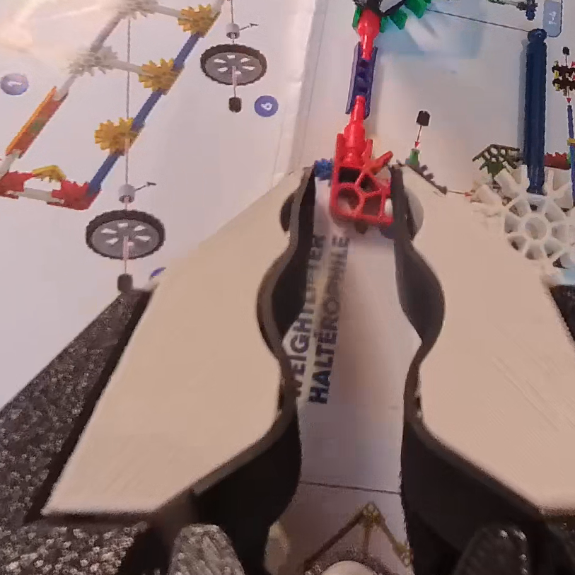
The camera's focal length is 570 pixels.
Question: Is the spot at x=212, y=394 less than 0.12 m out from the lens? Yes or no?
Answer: yes

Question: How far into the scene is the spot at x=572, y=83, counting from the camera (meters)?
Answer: around 0.165 m

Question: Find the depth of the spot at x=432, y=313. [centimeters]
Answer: around 9.6 cm

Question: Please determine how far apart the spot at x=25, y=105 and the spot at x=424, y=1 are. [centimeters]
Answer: around 11.6 cm

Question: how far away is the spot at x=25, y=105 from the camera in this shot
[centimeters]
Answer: around 15.7 cm

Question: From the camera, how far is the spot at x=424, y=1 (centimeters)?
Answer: around 16.0 cm

